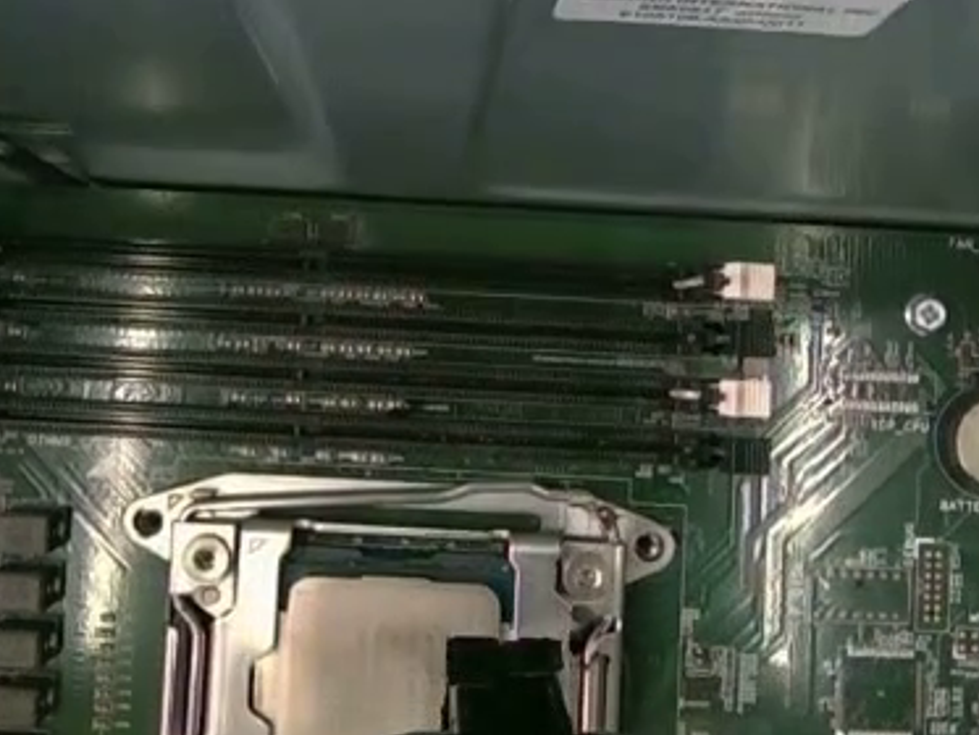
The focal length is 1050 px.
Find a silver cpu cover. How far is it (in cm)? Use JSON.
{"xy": [321, 589], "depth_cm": 18.7}
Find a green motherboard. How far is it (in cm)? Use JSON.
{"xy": [898, 594], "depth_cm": 19.7}
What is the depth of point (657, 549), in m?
0.196
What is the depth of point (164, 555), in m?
0.193
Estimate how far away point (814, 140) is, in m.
0.140
